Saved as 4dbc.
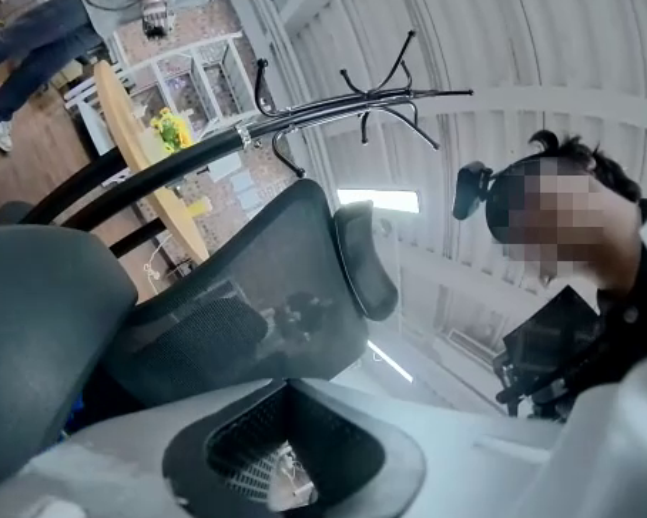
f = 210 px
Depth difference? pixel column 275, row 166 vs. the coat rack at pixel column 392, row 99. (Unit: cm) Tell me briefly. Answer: 215.5cm behind.
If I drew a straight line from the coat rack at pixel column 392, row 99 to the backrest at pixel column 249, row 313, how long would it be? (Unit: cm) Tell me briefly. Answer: ~65.1cm
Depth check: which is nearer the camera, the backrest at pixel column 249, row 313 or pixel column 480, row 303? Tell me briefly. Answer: The backrest at pixel column 249, row 313 is nearer.
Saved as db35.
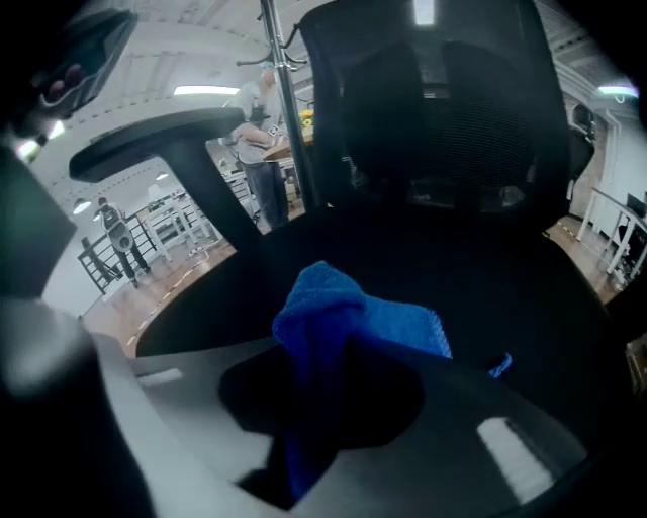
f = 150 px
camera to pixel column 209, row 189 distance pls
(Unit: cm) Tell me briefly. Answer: Approximately 17.8cm.
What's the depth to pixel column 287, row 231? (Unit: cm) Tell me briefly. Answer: Looks like 26.9cm.
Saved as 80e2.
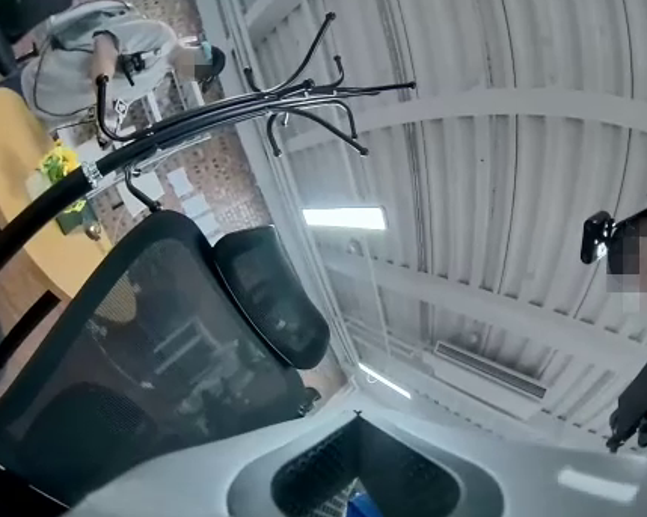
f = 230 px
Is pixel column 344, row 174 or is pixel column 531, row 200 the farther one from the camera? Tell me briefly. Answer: Looks like pixel column 344, row 174.
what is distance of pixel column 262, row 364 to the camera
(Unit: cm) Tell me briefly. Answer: 43.5cm, roughly.
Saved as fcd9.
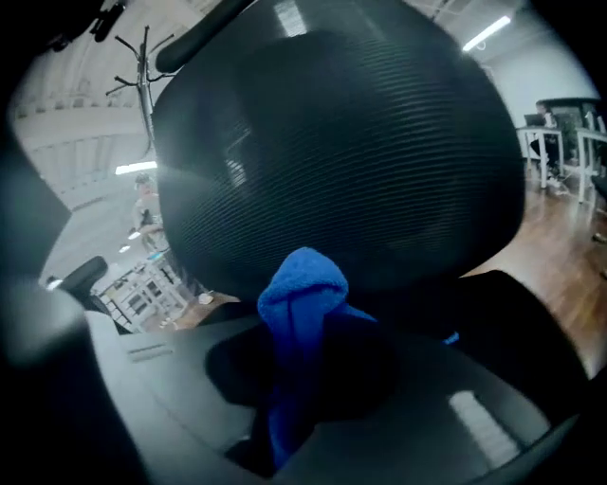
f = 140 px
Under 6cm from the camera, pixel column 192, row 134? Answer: No.
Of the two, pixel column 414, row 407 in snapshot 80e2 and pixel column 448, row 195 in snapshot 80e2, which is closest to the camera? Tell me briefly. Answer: Closer: pixel column 448, row 195 in snapshot 80e2
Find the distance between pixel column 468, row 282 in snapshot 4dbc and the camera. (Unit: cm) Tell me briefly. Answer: Looks like 204.6cm.
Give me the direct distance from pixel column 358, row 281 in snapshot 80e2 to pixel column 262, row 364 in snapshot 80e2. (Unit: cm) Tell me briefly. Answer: Estimated: 253.7cm.
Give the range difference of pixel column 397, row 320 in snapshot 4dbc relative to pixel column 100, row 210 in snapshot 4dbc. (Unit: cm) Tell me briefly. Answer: By about 286.8cm.
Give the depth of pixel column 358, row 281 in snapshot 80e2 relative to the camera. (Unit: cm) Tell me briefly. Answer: It's about 290.4cm away.
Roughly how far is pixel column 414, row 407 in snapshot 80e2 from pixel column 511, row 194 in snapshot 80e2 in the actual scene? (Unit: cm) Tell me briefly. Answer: ~344.1cm
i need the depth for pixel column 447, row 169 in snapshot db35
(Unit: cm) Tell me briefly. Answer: 18.0cm or so.
